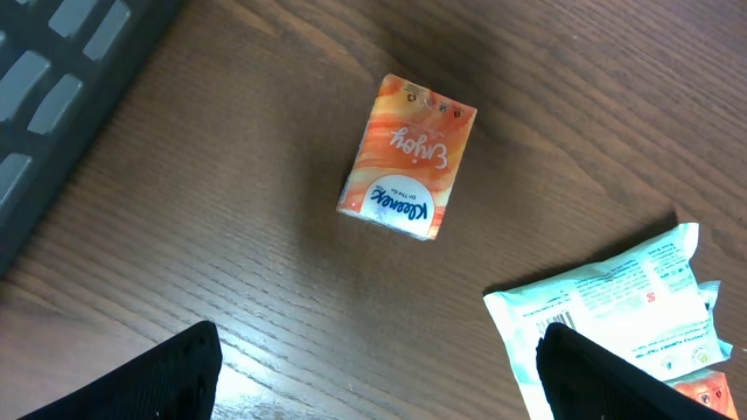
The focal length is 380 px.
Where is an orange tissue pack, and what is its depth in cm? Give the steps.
Position in the image: (411, 151)
Opposite edges: (385, 226), (431, 91)
Apparent span = √((431 - 385)² + (226 - 91)²) = 143 px
Actual span ≈ 7.4 cm
Depth = focal length · actual span / apparent span = 380 · 7.4 / 143 = 19.7 cm
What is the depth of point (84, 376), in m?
0.192
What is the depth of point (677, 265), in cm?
21.4
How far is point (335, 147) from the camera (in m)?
0.216
